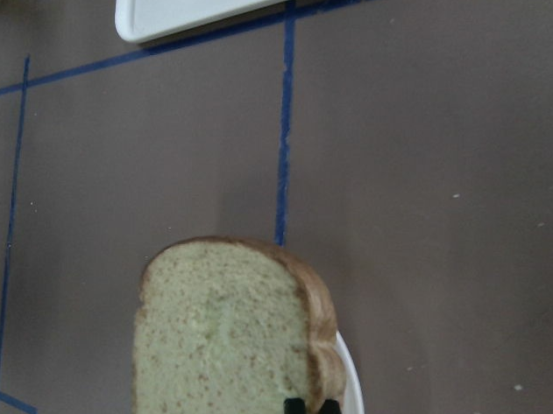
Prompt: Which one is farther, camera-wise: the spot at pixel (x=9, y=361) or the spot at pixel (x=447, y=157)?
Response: the spot at pixel (x=9, y=361)

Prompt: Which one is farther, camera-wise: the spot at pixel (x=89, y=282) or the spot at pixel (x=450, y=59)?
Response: the spot at pixel (x=89, y=282)

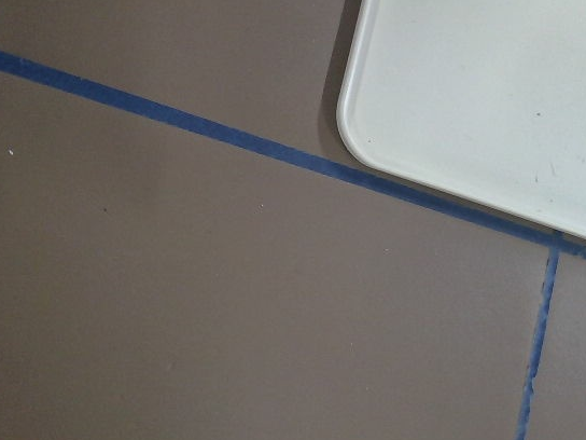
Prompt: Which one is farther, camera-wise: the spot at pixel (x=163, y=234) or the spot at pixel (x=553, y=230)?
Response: the spot at pixel (x=553, y=230)

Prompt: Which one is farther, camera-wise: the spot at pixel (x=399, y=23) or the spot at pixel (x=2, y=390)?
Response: the spot at pixel (x=399, y=23)

